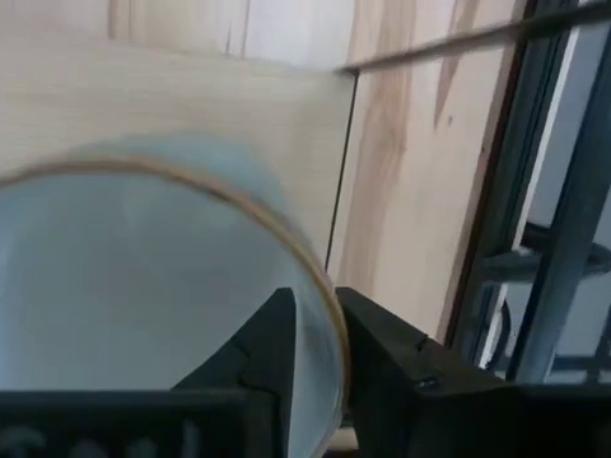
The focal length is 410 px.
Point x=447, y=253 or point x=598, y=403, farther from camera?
Point x=447, y=253.
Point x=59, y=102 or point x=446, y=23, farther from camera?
Point x=446, y=23.
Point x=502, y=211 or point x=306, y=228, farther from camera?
Point x=502, y=211.
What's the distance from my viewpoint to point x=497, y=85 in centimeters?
28.1 centimeters.
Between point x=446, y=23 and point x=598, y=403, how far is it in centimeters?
27.0 centimeters.
